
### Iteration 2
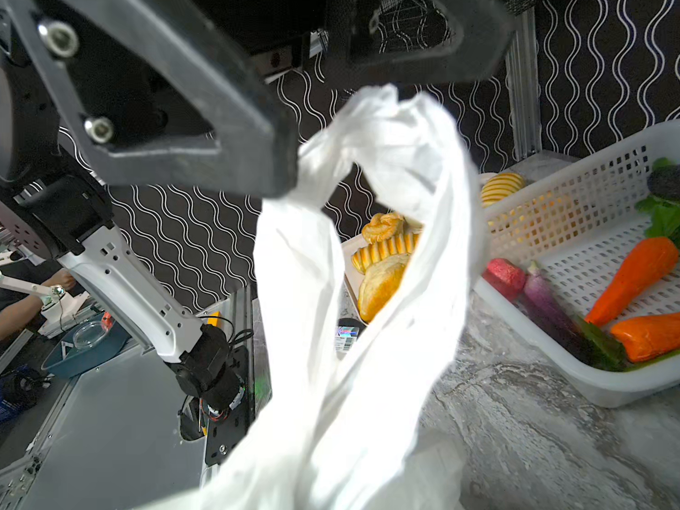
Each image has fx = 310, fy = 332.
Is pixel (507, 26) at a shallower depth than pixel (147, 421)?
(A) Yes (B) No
(A)

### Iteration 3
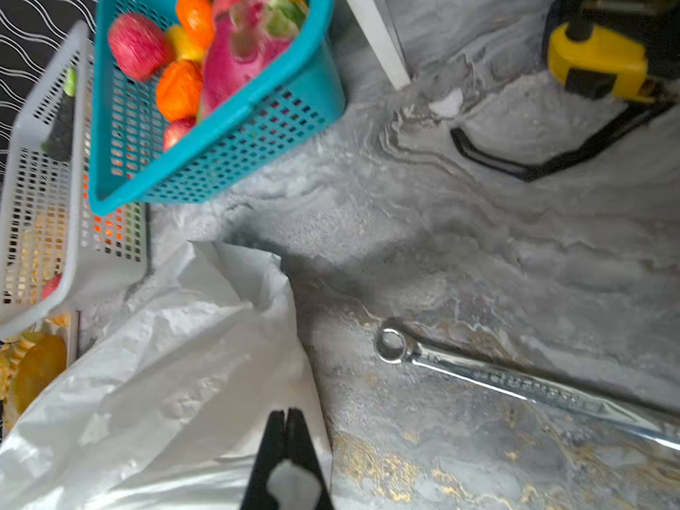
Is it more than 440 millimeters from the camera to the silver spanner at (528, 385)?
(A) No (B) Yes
(A)

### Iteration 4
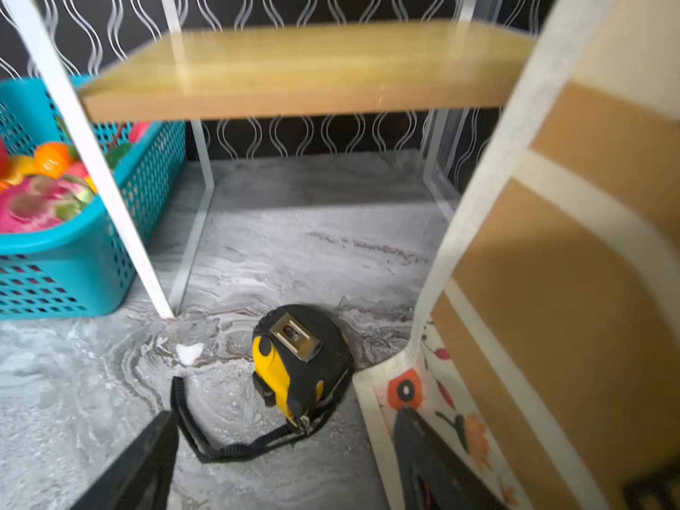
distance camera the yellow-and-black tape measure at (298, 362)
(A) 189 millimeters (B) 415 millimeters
(A)
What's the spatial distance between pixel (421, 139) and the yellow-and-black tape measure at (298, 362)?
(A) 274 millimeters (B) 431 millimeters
(B)
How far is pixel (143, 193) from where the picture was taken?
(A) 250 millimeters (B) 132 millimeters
(A)

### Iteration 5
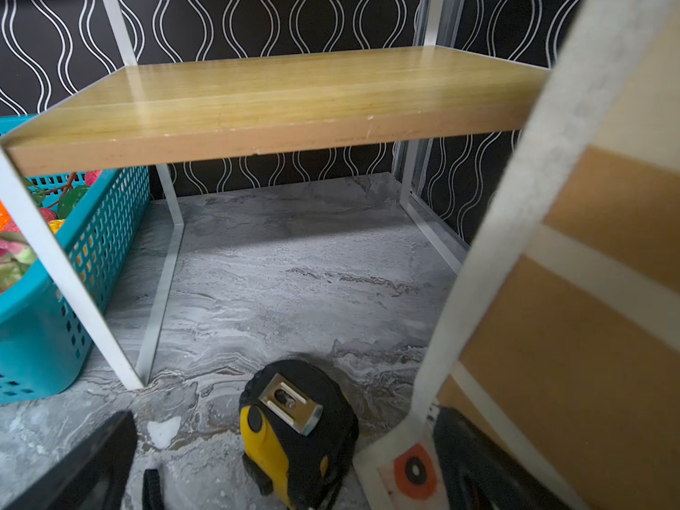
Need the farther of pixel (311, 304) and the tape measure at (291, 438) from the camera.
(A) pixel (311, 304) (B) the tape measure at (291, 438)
(A)
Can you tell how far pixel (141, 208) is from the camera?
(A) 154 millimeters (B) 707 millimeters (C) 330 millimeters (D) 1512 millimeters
(C)
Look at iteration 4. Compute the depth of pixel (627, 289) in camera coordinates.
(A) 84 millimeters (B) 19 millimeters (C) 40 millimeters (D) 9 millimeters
(A)
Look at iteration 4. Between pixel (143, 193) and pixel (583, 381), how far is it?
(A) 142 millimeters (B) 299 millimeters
(B)
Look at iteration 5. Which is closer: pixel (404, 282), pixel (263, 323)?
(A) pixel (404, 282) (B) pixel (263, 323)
(B)
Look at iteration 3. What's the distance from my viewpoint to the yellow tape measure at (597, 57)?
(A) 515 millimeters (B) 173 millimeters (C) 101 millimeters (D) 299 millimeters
(B)
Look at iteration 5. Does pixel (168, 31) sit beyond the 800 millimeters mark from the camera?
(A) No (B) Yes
(A)
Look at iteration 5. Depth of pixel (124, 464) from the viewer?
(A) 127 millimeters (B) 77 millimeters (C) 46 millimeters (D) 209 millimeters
(B)
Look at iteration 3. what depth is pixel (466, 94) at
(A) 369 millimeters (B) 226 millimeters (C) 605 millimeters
(B)
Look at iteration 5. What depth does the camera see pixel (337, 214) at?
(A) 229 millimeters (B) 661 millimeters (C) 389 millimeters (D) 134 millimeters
(C)
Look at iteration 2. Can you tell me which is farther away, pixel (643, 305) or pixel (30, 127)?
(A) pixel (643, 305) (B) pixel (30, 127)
(A)
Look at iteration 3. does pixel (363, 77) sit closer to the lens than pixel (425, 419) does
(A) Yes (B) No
(B)
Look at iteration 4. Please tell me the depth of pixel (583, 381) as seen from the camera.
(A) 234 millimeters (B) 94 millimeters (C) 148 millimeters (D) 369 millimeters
(B)
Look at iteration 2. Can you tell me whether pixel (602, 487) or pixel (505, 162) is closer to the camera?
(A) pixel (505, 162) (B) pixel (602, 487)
(B)
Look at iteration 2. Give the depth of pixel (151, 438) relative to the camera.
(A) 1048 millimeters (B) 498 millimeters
(B)
